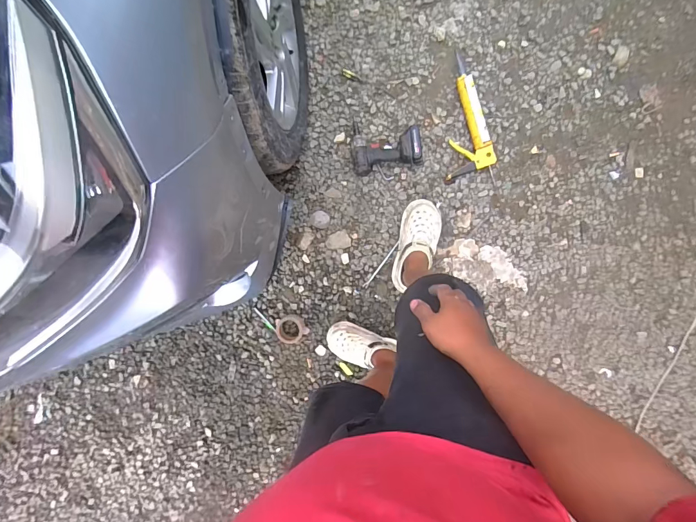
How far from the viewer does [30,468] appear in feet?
4.746

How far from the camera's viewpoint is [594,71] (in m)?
1.153

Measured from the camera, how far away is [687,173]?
115.0 centimetres

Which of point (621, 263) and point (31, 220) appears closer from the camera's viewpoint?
point (31, 220)

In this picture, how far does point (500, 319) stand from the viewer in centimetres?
127.4

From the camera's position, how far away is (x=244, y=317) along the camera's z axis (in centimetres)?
134.5

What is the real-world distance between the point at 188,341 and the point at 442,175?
3.531 feet

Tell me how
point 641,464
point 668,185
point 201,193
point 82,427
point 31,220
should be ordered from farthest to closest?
point 82,427, point 668,185, point 201,193, point 31,220, point 641,464

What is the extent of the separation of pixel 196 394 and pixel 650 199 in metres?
1.672

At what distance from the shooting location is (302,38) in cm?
115.0

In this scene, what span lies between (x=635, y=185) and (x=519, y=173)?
35.3 centimetres

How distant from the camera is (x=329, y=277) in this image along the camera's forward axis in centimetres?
131.2

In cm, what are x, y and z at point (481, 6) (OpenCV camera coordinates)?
(42.0, -80.3, 117.9)

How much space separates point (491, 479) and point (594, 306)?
106.0 cm

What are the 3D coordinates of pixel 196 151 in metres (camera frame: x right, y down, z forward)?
(-0.234, -0.170, 0.580)

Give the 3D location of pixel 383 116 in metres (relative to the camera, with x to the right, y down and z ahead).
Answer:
(0.119, -0.482, 1.244)

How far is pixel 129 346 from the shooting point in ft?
4.509

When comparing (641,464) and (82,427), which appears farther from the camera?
(82,427)

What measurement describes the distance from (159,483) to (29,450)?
1.762 feet

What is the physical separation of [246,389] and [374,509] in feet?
3.938

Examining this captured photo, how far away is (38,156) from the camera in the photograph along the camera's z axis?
391 millimetres

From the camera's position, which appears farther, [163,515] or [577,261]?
[163,515]

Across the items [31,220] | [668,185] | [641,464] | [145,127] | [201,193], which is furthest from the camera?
[668,185]
